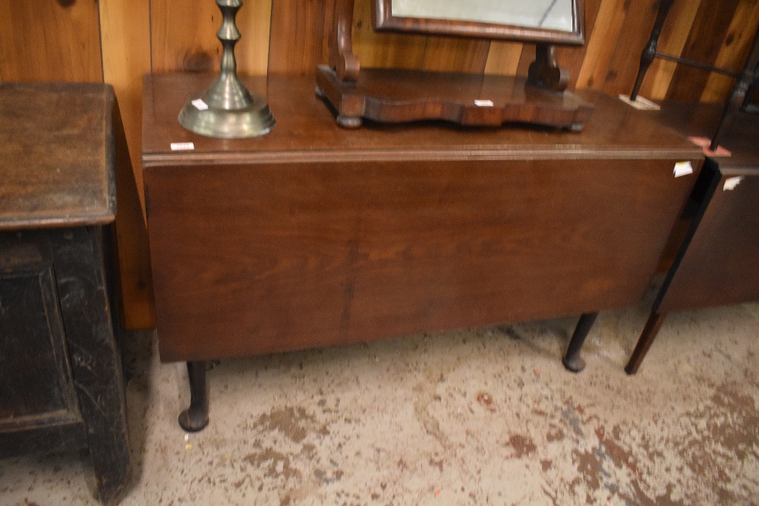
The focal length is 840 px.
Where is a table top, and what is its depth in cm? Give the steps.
Position in the image: (389, 142)
Opposite edges: (143, 123), (697, 149)
Size in pixels = sqrt((697 - 143)^2 + (149 - 123)^2) = 555 px
Real size: about 125.4 cm
Distance = focal length * real size / size in pixels = 840 * 125.4 / 555 = 189.8 cm
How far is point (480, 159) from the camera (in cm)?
186.1
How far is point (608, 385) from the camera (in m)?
2.51
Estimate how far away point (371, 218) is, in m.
1.84
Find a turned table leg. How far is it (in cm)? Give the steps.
Position in the image: (196, 399)
Opposite edges: (193, 432), (199, 361)
Size in pixels = sqrt((199 - 193)^2 + (432 - 361)^2) = 71 px
Real size: about 18.2 cm
Distance = focal length * real size / size in pixels = 840 * 18.2 / 71 = 215.3 cm
